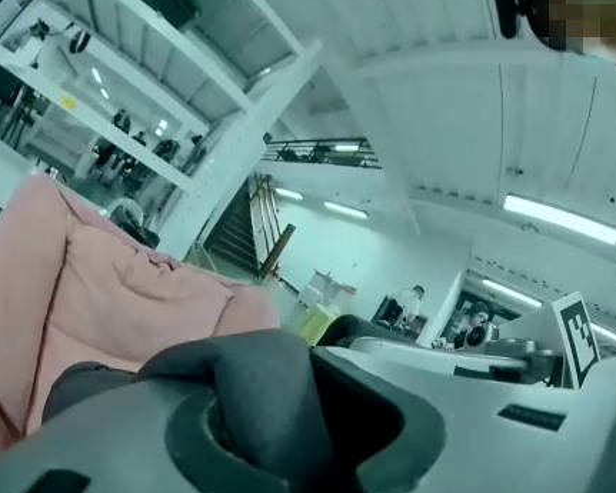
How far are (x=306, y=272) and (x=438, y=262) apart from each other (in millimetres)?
2773

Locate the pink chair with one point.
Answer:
(52, 296)

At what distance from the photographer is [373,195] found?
4138 millimetres

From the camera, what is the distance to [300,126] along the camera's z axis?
256.01 inches

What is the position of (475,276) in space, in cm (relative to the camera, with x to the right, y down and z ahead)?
(389.9, 71.3, 434.5)

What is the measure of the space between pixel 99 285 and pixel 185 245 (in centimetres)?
99.8

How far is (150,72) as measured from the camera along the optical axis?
0.829 meters

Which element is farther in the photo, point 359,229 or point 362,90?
point 359,229

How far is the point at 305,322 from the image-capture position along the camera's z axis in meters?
1.879

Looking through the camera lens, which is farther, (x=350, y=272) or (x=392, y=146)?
(x=350, y=272)

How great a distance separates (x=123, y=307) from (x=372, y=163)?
15.089 ft

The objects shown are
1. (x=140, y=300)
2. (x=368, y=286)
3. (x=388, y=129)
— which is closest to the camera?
(x=140, y=300)

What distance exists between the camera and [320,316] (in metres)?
1.838

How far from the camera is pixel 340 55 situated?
1491 mm

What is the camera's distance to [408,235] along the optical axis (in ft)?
13.384

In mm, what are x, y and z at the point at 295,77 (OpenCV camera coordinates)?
(-81, -1209, 1304)

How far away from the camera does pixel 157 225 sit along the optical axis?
1067mm

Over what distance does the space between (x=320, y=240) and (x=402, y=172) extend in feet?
8.912
